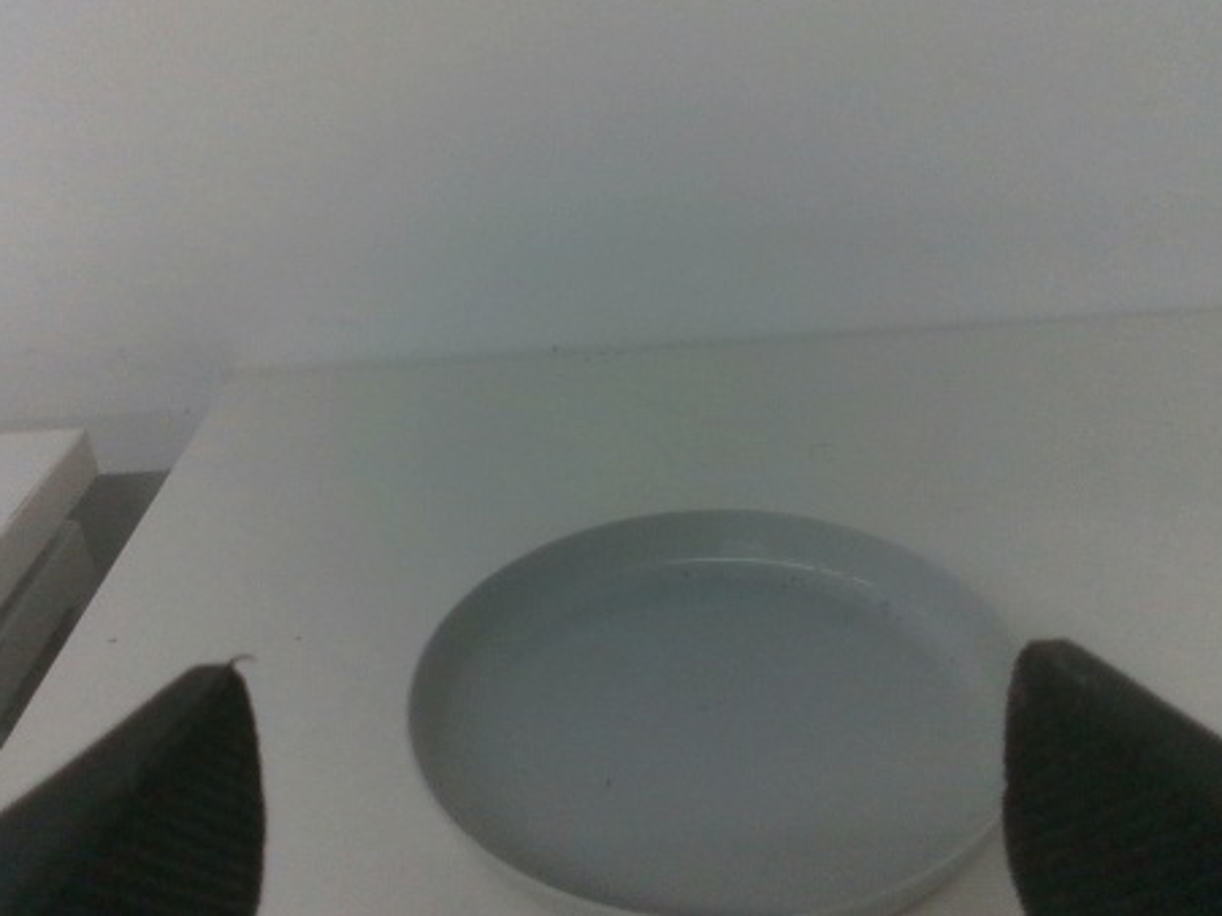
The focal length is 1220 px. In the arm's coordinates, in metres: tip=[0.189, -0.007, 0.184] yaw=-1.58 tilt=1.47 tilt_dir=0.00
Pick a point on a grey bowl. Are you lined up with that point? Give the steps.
Grey bowl: at (703, 714)
Going straight down, the gripper lands: below the picture
Gap right in the picture ≈ 0.020 m
Gap up in the picture ≈ 0.197 m
Picture right, in the arm's axes = (cos(yaw), sin(yaw)) = (cos(-1.58), sin(-1.58)) = (-0.009, -1.000)
Picture up, in the arm's axes = (-sin(yaw), cos(yaw)) = (1.000, -0.009)
Move = gap right · picture right + gap up · picture up = 0.020 · (-0.009, -1.000) + 0.197 · (1.000, -0.009) = (0.197, -0.022) m
New position = tip + move = (0.189, -0.007) + (0.197, -0.022) = (0.386, -0.029) m
Length of the move = √(0.197² + (-0.022)²) = 0.198 m
Lined up (within 0.02 m)? 0.198 ≥ 0.02, so no
